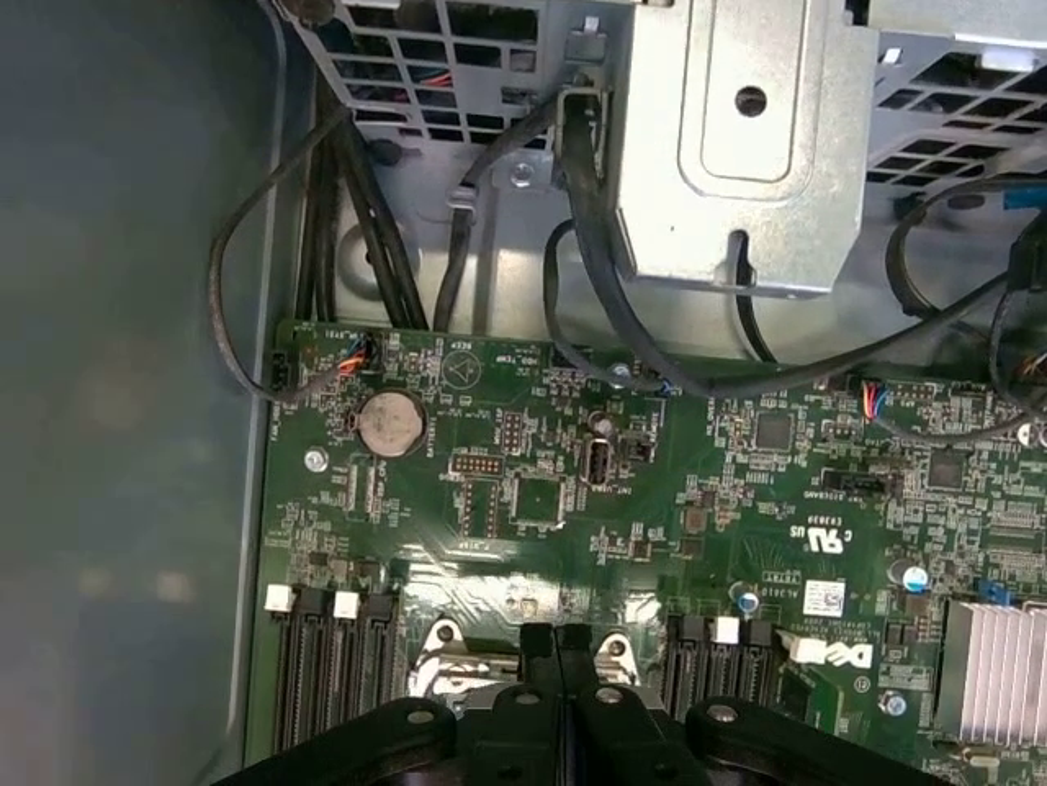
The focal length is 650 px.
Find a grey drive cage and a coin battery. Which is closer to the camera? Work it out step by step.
Grey drive cage: at (746, 148), depth ≈ 12.5 cm
Coin battery: at (393, 423), depth ≈ 20.2 cm
Compare the depths: 12.5 < 20.2
Closer to the camera: grey drive cage
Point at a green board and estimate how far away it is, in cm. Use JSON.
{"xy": [542, 492], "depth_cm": 21.0}
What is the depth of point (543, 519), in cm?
21.0
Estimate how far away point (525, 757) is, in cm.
9.2
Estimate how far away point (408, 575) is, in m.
0.21
